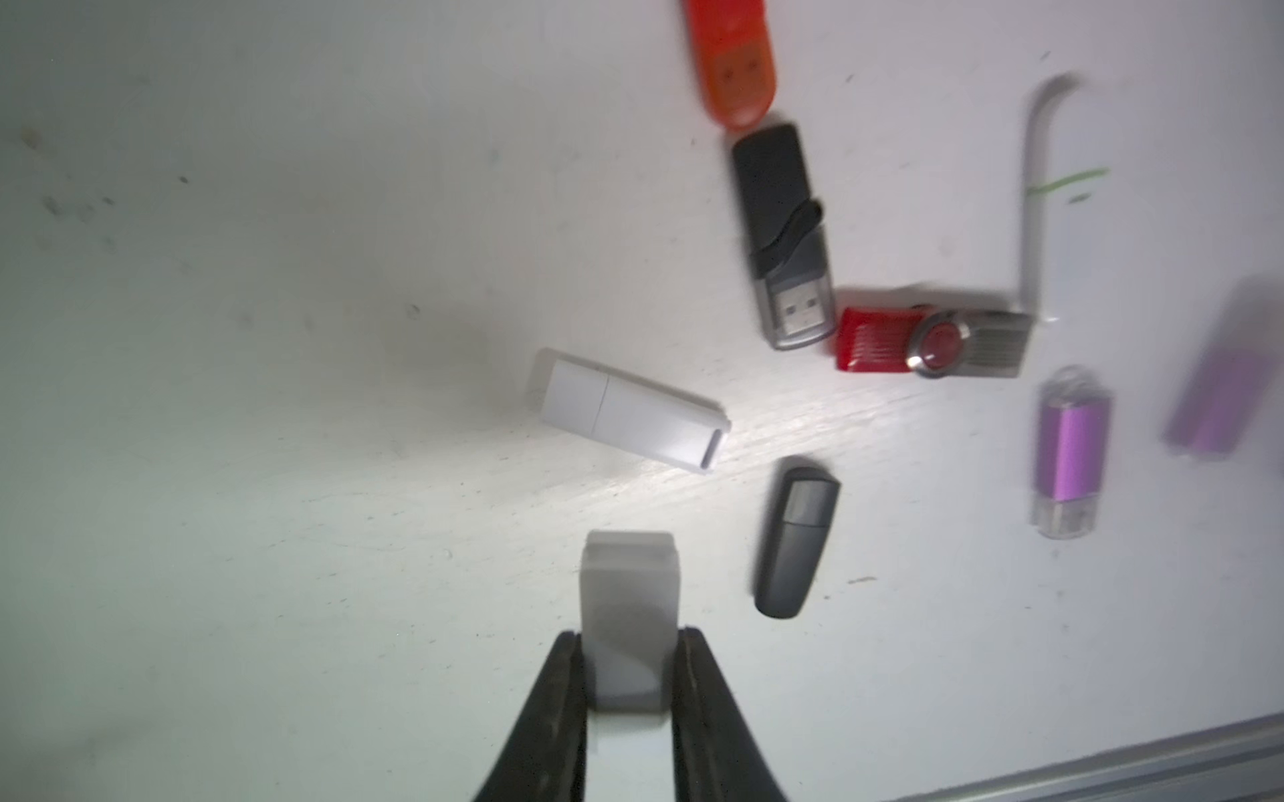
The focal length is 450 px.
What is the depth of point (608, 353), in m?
0.14
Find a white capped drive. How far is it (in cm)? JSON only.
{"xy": [629, 409], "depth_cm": 13.3}
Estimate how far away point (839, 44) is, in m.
0.11
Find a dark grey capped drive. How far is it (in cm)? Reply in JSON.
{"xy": [795, 541], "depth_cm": 14.8}
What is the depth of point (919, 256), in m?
0.13
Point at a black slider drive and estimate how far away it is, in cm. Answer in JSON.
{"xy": [782, 228], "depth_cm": 11.8}
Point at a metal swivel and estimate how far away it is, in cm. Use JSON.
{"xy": [931, 343], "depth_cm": 12.5}
